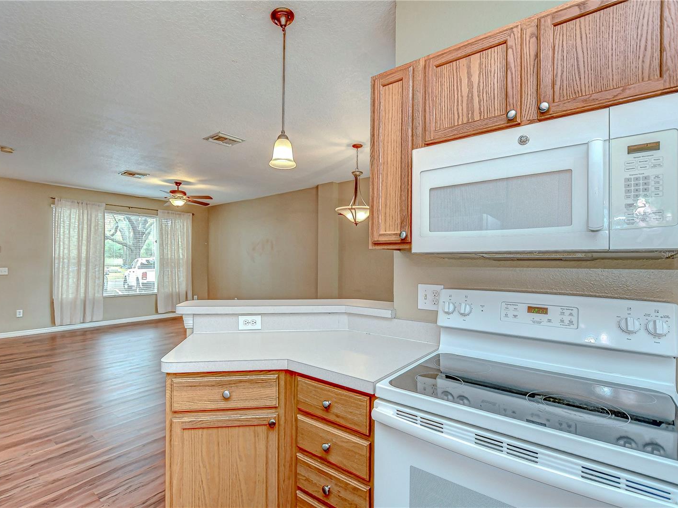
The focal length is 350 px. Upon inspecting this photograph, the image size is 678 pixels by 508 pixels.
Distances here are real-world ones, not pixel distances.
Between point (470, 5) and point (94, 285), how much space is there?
716 cm

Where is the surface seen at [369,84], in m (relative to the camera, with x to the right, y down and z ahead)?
(0.23, -1.34, 2.74)

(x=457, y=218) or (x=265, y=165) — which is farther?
(x=265, y=165)

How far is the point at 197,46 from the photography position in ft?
7.09

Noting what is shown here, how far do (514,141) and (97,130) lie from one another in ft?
12.8

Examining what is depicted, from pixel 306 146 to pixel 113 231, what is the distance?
4913 millimetres

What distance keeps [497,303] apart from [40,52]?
3.09 m

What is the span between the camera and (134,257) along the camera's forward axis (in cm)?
696

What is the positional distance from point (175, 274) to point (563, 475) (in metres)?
7.86

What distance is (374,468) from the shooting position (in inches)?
46.0

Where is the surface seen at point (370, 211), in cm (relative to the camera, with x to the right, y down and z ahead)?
(14, -19, 158)

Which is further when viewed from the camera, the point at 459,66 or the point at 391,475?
the point at 459,66

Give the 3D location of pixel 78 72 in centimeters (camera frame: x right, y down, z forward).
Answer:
(-188, -131, 240)

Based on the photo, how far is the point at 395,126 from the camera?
1.54 meters

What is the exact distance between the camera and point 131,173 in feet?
16.7

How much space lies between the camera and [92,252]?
625 centimetres

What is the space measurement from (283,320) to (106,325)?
20.1ft

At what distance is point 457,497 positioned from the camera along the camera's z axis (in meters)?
1.00

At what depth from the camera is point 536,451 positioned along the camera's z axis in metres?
0.86

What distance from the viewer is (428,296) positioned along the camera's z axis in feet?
5.68

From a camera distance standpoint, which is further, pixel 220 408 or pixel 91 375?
pixel 91 375

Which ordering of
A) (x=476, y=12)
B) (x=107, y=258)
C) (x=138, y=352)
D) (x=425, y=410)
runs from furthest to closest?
1. (x=107, y=258)
2. (x=138, y=352)
3. (x=476, y=12)
4. (x=425, y=410)

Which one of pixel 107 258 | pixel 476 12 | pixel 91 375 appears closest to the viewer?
pixel 476 12
